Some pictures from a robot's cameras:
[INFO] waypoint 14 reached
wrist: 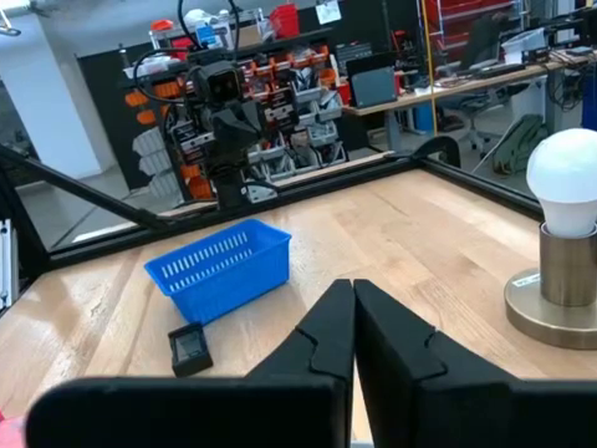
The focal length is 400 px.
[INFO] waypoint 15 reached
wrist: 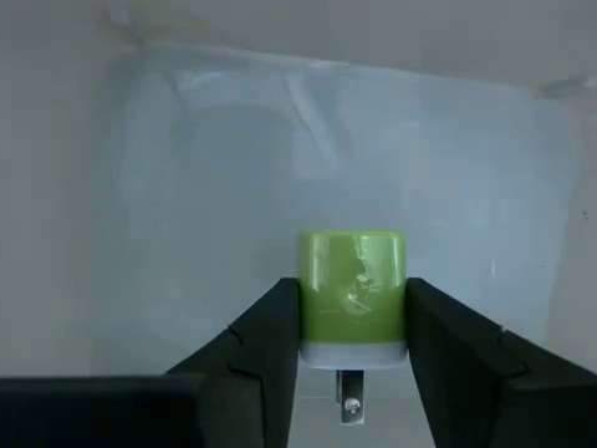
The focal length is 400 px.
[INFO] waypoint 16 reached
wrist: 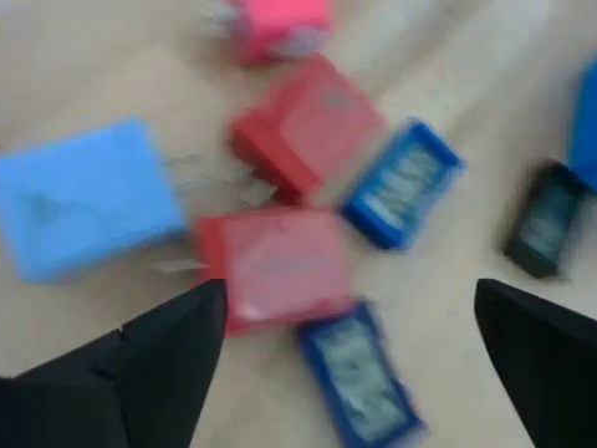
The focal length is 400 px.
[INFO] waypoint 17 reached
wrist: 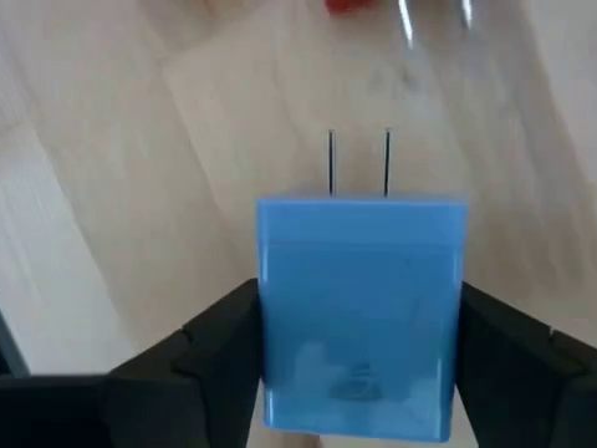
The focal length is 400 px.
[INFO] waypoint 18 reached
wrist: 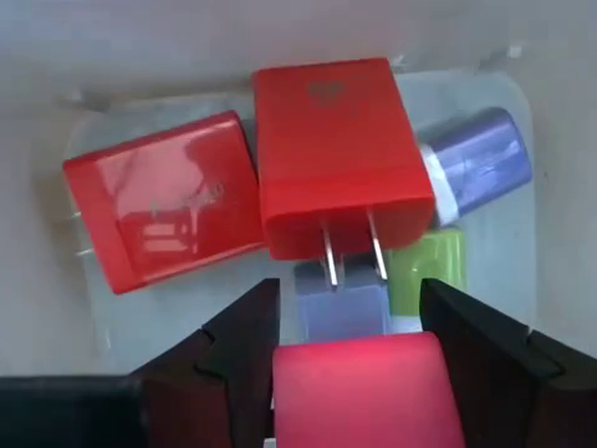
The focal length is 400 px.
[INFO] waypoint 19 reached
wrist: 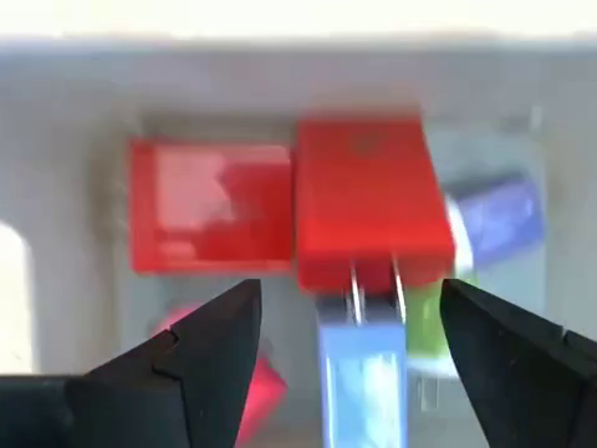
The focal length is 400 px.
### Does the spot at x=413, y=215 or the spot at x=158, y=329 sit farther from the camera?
the spot at x=158, y=329

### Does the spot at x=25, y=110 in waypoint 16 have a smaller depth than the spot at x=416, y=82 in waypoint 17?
no

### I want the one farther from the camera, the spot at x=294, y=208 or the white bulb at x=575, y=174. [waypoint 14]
the spot at x=294, y=208

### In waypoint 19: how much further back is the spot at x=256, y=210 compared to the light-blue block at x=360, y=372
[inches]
1.3 in

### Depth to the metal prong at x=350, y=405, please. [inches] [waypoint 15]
3.8 in

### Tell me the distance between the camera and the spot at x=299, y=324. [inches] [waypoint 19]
6.7 in

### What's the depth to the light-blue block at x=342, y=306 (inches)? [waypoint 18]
4.0 in

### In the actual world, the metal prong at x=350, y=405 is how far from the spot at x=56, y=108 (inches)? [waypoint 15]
4.8 in

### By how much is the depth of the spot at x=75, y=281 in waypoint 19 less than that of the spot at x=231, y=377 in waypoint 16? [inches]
1.0 in

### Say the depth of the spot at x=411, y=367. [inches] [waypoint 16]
7.5 in

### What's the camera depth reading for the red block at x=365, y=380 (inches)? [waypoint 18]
3.2 in

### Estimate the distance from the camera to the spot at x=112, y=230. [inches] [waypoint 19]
6.6 in

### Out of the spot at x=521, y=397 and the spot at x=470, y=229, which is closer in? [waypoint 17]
the spot at x=521, y=397

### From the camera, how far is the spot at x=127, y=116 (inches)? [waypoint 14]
135.6 in

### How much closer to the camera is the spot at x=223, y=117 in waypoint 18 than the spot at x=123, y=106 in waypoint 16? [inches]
1.7 in

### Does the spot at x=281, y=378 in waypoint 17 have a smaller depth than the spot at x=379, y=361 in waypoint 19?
yes

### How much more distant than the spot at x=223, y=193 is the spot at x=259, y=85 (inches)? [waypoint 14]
55.6 in

